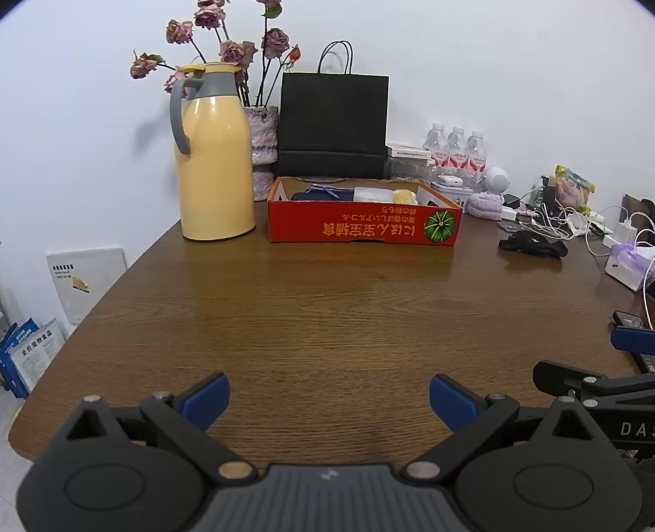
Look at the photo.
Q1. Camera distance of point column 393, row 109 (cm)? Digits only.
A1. 77.4

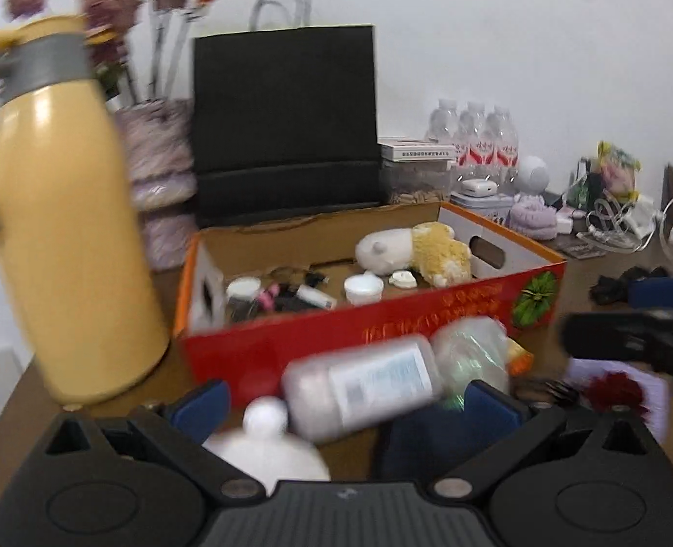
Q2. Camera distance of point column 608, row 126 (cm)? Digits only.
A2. 66.5

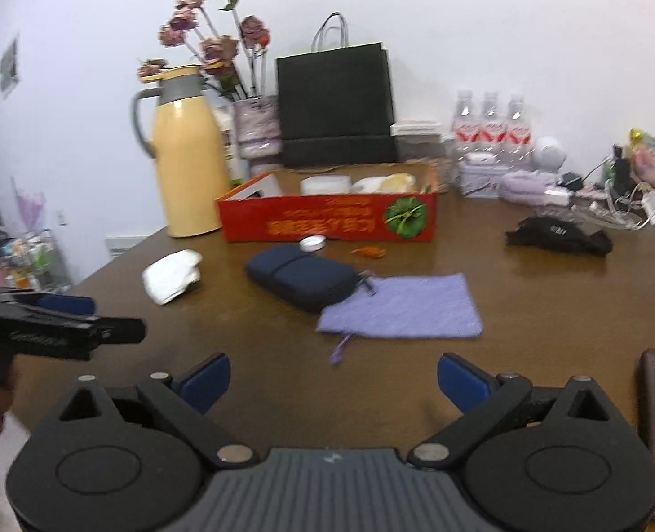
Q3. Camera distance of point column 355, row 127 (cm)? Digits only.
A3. 65.0

